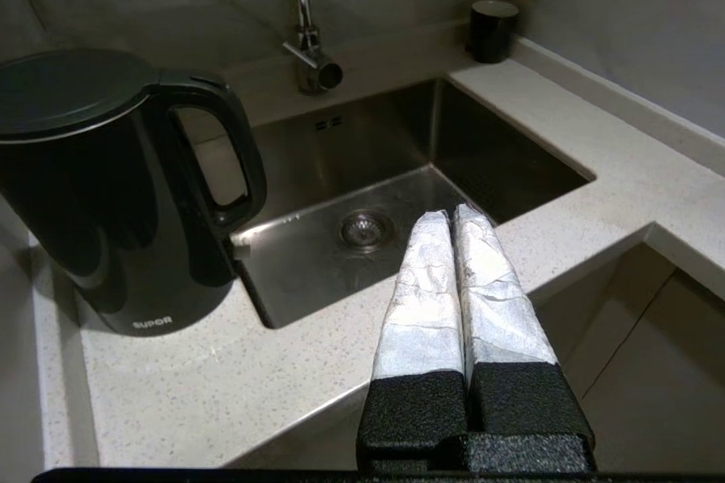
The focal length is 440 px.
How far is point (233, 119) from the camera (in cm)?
34.3
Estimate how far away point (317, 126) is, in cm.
73.3
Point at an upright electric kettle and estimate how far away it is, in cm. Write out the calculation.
Position in the image: (109, 188)
Opposite edges: (37, 238), (227, 85)
Span in the image = sqrt((227 - 37)^2 + (238 - 85)^2) = 244 px
Physical span ≈ 18.4 cm
Distance = focal length * physical span / span in the image = 440 * 18.4 / 244 = 33.2 cm
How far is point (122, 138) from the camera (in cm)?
29.8
